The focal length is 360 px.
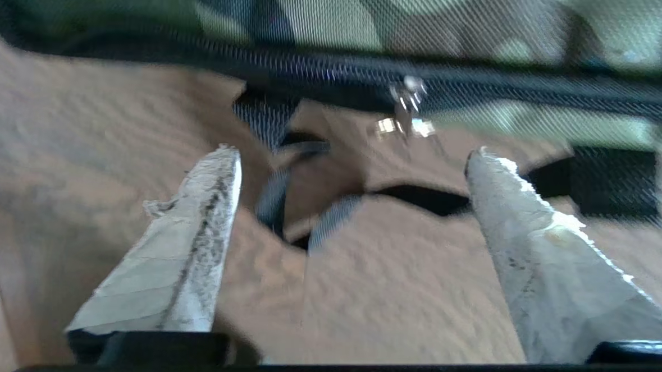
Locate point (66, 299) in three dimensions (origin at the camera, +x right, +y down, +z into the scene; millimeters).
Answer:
(-341, 147, 458)

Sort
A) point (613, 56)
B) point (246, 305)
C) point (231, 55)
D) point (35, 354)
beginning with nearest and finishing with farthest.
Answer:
point (613, 56)
point (231, 55)
point (246, 305)
point (35, 354)

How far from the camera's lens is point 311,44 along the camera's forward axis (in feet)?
0.39

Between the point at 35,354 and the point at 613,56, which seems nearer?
the point at 613,56

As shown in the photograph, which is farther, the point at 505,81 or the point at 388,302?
the point at 388,302

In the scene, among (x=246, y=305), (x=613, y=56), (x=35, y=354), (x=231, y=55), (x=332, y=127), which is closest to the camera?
(x=613, y=56)

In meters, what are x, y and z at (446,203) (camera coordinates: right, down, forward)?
(0.074, 0.011, 0.237)

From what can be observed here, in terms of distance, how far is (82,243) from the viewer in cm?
41.5

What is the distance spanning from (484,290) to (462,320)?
0.113 ft

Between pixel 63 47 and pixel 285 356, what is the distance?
0.34 m

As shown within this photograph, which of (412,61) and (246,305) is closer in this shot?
(412,61)

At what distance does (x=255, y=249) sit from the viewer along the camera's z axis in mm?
346

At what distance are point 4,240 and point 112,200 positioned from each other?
211 mm

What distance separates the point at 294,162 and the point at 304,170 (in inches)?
0.41

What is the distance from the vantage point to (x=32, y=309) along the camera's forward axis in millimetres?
484

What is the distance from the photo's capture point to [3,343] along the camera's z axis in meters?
0.52

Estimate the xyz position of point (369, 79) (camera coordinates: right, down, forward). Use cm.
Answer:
(1.2, -3.4, 11.8)

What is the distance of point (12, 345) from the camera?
521 mm

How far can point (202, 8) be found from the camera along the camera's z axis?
121 millimetres

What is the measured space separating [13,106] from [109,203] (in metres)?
0.15

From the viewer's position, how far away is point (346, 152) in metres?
0.29

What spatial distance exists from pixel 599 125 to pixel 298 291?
11.29 inches

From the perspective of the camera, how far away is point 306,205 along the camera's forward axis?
315 mm
